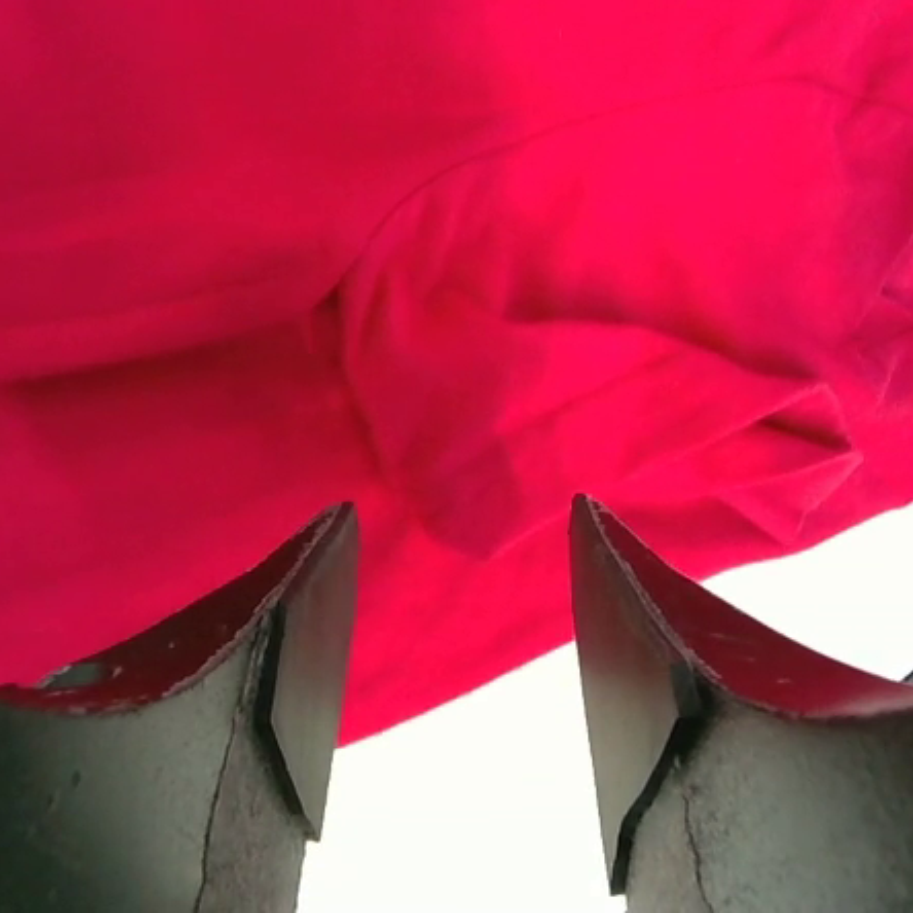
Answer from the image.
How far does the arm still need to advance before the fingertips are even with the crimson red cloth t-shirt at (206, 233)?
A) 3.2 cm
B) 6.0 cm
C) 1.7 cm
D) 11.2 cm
A) 3.2 cm
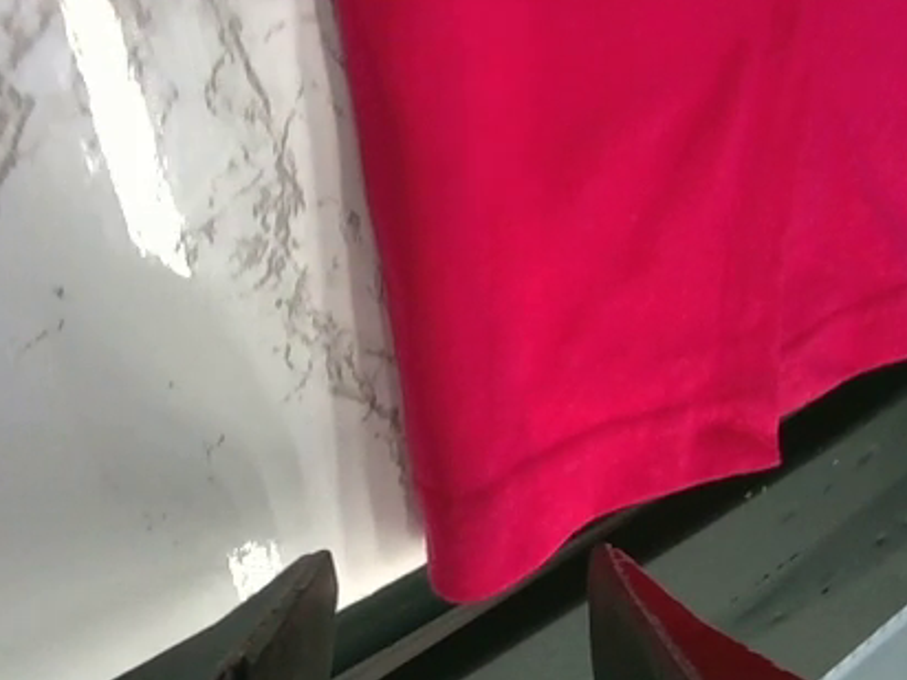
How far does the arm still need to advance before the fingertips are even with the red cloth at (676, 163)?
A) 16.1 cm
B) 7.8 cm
B) 7.8 cm
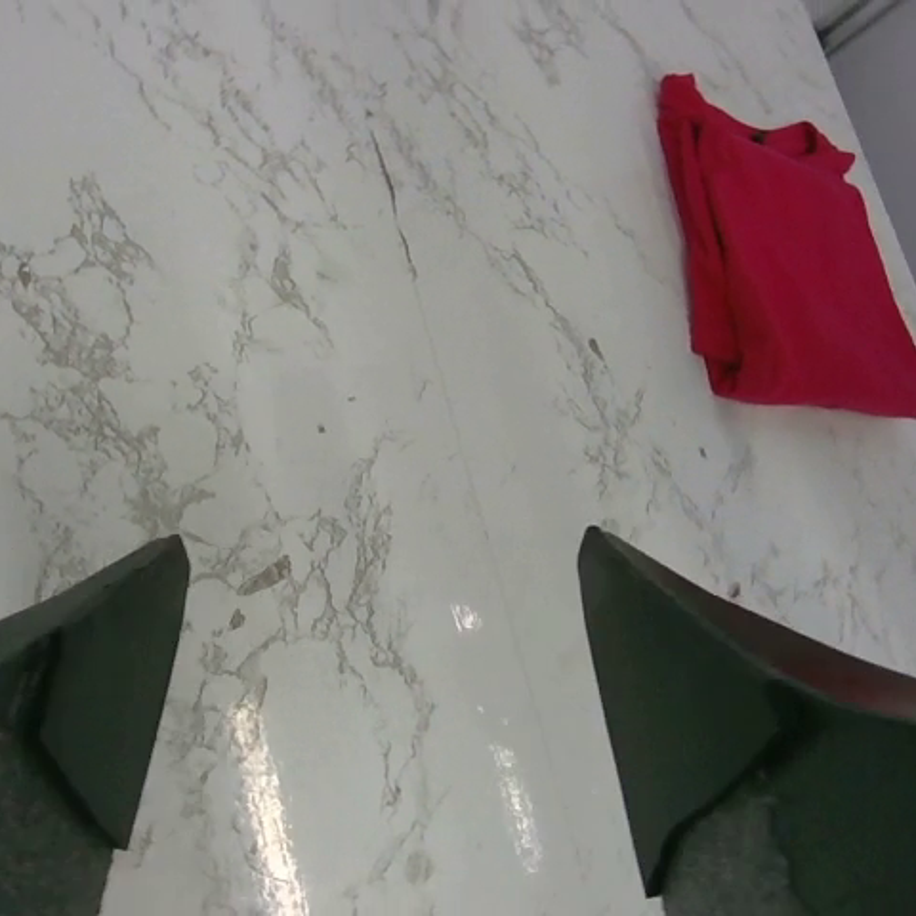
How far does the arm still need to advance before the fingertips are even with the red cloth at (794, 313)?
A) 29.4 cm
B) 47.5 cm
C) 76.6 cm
A) 29.4 cm
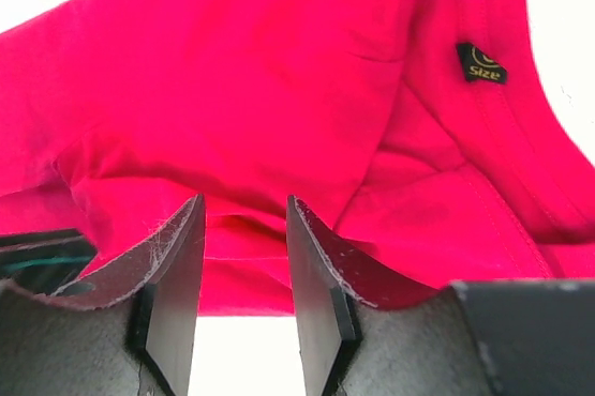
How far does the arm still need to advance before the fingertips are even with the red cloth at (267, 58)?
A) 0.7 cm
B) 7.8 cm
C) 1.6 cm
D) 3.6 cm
B) 7.8 cm
